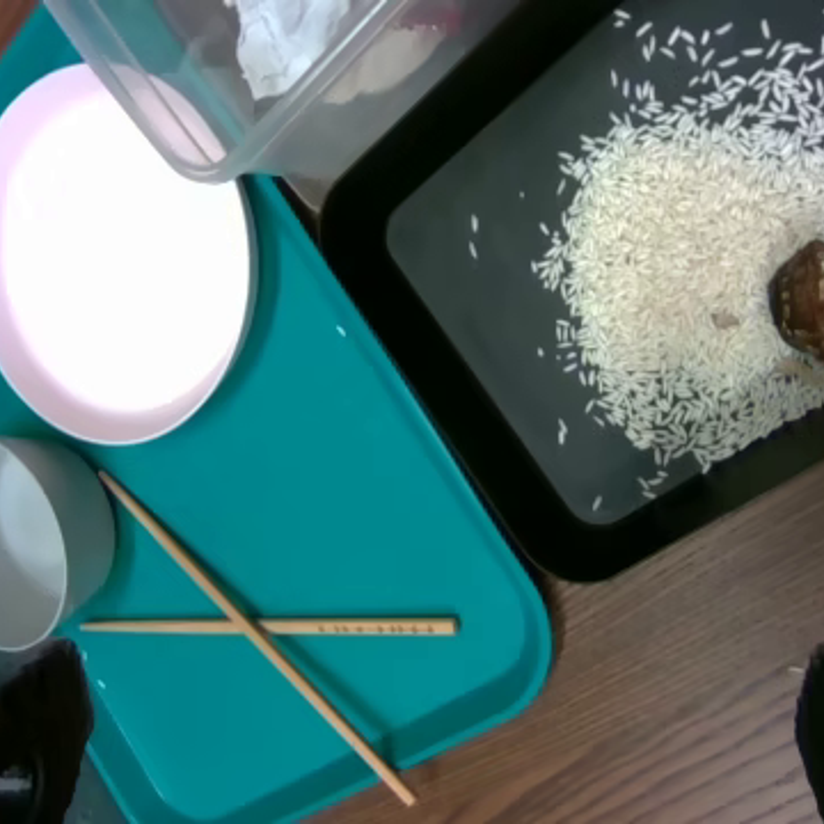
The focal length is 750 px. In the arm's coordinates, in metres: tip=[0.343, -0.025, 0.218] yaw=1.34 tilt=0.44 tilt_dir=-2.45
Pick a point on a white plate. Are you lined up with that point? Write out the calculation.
White plate: at (108, 243)
Where the gripper would land: (637, 410)
Gap right in the image ≈ -0.271 m
Gap up in the image ≈ 0.071 m
Image right, in the arm's axes = (cos(yaw), sin(yaw)) = (cos(1.34), sin(1.34)) = (0.229, 0.973)
Image up, in the arm's axes = (-sin(yaw), cos(yaw)) = (-0.973, 0.229)
Move = gap right × image right + gap up × image up = -0.271 × (0.229, 0.973) + 0.071 × (-0.973, 0.229) = (-0.131, -0.247) m
New position = tip + move = (0.343, -0.025) + (-0.131, -0.247) = (0.212, -0.272) m
Length of the move = √((-0.131)² + (-0.247)²) = 0.280 m
Lined up (within 0.02 m)? 0.280 ≥ 0.02, so no
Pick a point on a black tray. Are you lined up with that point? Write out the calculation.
Black tray: at (575, 548)
Where the gripper would land: (637, 410)
Gap right in the image ≈ -0.021 m
Gap up in the image ≈ -0.058 m
Image right, in the arm's axes = (cos(yaw), sin(yaw)) = (cos(1.34), sin(1.34)) = (0.229, 0.973)
Image up, in the arm's axes = (-sin(yaw), cos(yaw)) = (-0.973, 0.229)
Move = gap right × image right + gap up × image up = -0.021 × (0.229, 0.973) + (-0.058) × (-0.973, 0.229) = (0.052, -0.034) m
New position = tip + move = (0.343, -0.025) + (0.052, -0.034) = (0.395, -0.059) m
Length of the move = √(0.052² + (-0.034)²) = 0.062 m
Lined up (within 0.02 m)? 0.062 ≥ 0.02, so no
